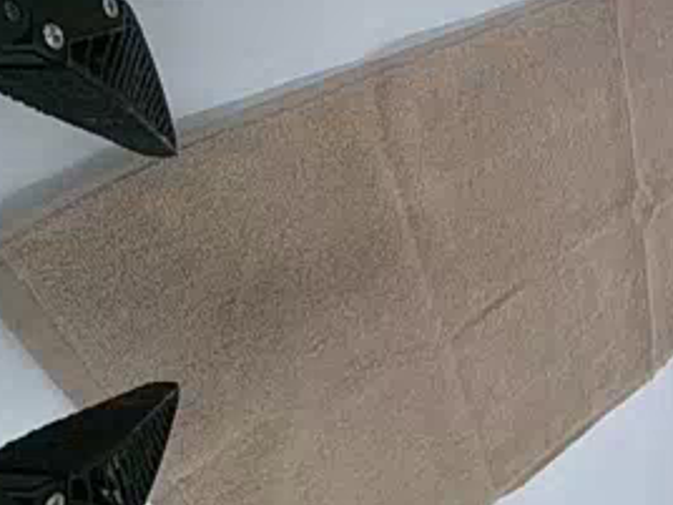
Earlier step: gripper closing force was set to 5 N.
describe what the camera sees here A creased tan towel lies spread on a white surface, with two black gripper fingers reaching in from the left.
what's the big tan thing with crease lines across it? a towel
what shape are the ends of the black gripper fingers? tapered to a point
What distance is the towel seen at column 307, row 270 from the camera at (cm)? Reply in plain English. About 29.4 cm.
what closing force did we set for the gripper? 5 N
